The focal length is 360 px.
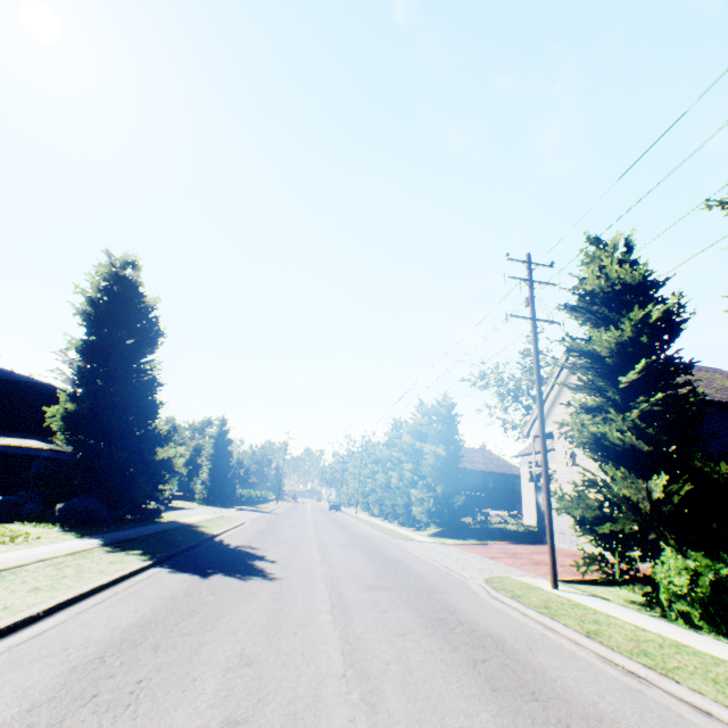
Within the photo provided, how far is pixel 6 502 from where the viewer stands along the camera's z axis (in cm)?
1491

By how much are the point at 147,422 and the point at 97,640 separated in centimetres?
1746

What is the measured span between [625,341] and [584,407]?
2.46 meters

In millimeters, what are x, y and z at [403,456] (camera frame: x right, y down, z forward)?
(3706, 8755, 34375)

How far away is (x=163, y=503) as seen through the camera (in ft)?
108

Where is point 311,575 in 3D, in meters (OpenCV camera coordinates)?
(-1.44, 5.74, 9.91)

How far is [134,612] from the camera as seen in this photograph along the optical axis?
5.93 metres

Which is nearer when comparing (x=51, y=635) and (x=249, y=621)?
(x=51, y=635)

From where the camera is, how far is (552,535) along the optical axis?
11203 millimetres

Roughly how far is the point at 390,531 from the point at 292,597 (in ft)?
66.3

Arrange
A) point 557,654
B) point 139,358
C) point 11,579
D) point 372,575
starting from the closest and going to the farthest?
1. point 557,654
2. point 11,579
3. point 372,575
4. point 139,358

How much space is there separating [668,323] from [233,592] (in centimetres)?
1427

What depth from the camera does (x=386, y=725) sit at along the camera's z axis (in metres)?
3.56

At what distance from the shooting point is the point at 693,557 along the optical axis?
8305 mm

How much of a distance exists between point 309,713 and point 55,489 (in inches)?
776

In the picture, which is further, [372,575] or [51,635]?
[372,575]

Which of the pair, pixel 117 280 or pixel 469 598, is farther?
pixel 117 280

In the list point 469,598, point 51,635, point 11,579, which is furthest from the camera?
point 469,598

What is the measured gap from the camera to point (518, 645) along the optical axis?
6.12 m

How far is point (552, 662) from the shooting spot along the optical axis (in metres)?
5.54

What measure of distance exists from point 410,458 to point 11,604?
2982cm

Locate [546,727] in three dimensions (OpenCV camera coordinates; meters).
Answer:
(1.90, 3.78, 3.79)

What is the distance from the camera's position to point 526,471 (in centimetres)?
3369
